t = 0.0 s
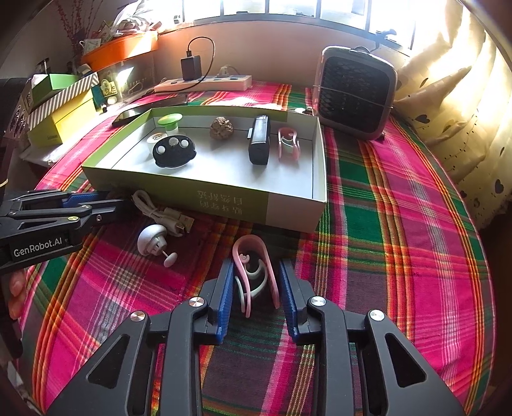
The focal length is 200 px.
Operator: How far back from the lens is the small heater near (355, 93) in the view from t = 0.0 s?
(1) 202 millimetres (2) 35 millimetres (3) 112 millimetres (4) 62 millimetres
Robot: (1)
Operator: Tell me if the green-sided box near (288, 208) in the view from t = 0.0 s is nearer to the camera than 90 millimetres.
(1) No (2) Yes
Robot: (1)
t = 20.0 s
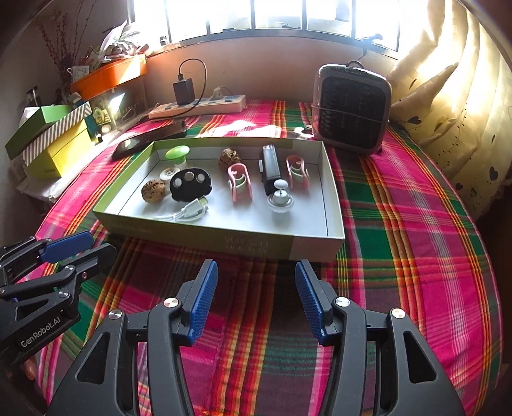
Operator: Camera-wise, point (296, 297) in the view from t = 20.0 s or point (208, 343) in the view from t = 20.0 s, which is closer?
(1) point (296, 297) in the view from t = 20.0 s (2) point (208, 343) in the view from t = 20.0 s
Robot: (2)
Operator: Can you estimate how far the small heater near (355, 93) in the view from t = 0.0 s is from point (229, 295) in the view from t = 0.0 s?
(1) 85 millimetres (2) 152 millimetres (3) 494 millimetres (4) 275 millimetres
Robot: (4)
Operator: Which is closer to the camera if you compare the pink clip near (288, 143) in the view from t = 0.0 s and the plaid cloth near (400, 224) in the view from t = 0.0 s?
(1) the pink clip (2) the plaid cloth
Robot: (2)
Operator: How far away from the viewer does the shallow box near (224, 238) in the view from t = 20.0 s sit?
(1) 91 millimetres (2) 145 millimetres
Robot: (2)
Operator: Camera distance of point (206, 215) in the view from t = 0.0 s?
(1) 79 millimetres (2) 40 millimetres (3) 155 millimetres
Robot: (3)
